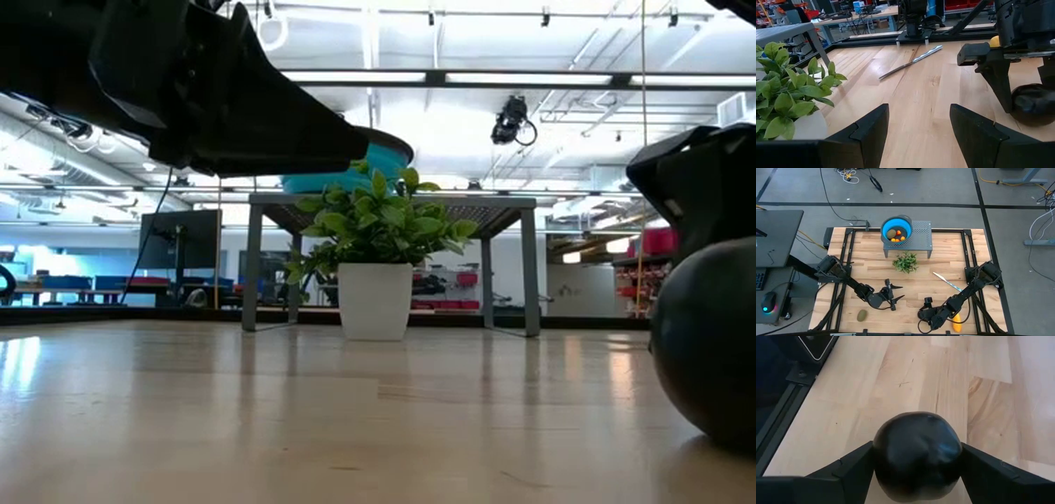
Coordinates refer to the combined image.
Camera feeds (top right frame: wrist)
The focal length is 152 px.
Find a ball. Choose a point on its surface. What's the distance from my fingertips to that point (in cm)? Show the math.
Where the fingertips would meet: at (920, 112), depth: about 11.0 cm
Ball: at (1034, 102), depth: about 19.0 cm
Forward = object depth - fingertip depth = 19.0 - 11.0 = 8.0 cm
Right of the fingertips: about 15.2 cm
Down from the fingertips: about 0.3 cm
Total distance = sqrt(forward^2 + right^2 + down^2) = sqrt(8.0^2 + 15.2^2 + 0.3^2) = 17.2 cm
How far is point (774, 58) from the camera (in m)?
0.180
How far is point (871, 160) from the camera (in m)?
0.071
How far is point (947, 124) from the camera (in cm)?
23.0
